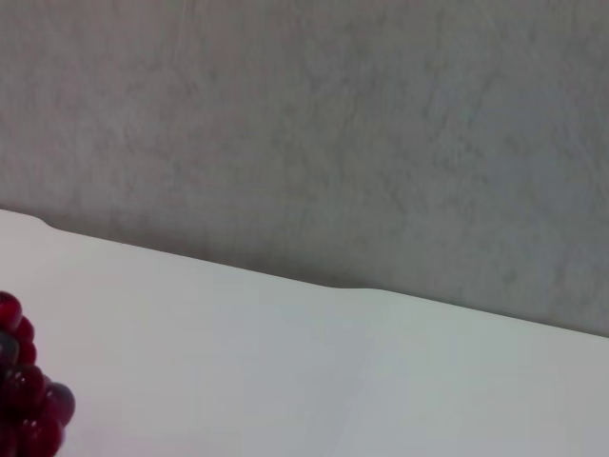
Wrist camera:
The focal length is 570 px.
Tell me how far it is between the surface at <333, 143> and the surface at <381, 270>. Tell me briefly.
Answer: Estimated: 5.5 inches.
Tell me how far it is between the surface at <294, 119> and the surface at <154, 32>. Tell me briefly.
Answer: Estimated: 6.7 inches.
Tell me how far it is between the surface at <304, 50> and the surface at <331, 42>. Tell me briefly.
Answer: Estimated: 1.1 inches.
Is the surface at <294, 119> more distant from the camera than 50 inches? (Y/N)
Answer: N
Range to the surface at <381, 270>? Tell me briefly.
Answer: Close to 23.3 inches.
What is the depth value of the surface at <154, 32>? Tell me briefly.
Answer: Roughly 23.2 inches from the viewpoint.
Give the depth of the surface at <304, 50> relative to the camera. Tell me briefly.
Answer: About 21.6 inches from the camera.
